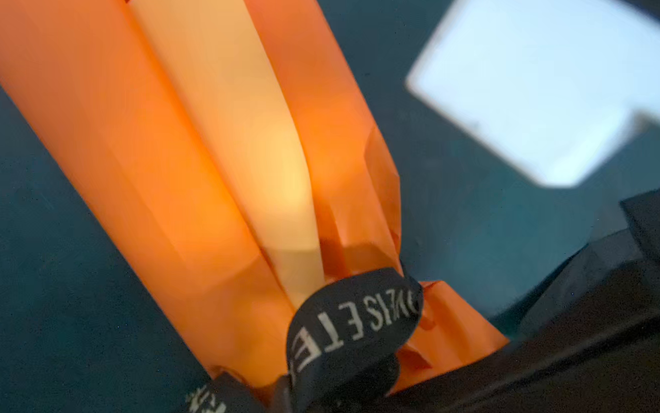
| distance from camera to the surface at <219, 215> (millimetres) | 121 |
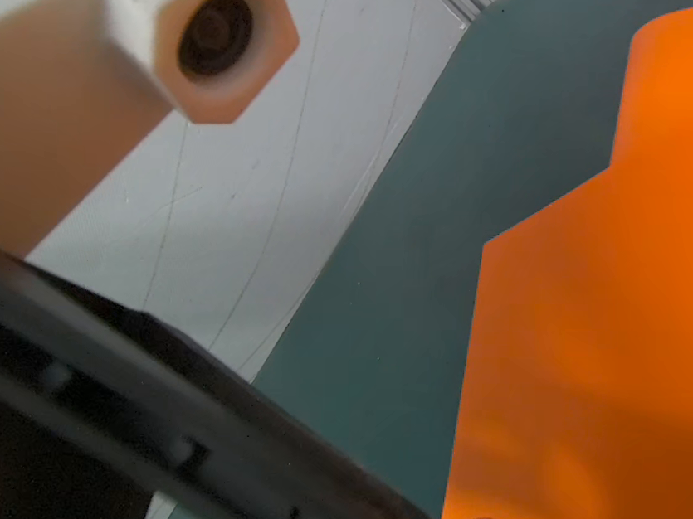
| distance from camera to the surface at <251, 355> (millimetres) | 614 |
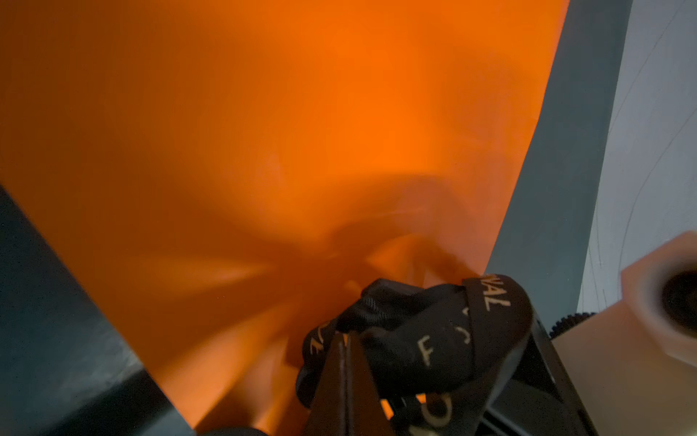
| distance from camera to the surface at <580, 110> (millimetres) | 345 |
